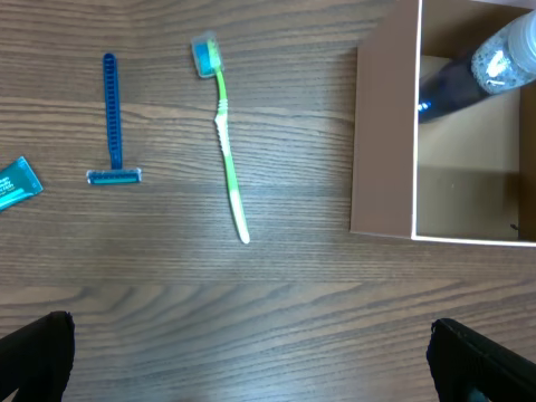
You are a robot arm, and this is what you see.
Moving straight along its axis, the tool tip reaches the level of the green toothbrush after 0.28 m.
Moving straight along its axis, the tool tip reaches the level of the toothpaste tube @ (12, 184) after 0.20 m.
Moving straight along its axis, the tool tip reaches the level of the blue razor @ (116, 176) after 0.21 m.
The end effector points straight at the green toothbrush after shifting 0.04 m to the left and 0.05 m up.
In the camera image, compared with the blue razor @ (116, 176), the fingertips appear lower.
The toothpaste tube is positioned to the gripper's left.
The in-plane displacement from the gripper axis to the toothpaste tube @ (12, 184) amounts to 0.20 m to the left and 0.04 m down.
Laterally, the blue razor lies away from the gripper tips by 0.11 m to the left.
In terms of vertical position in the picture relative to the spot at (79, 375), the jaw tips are further up.
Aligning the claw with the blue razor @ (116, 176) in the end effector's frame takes 0.11 m to the left and 0.04 m down.
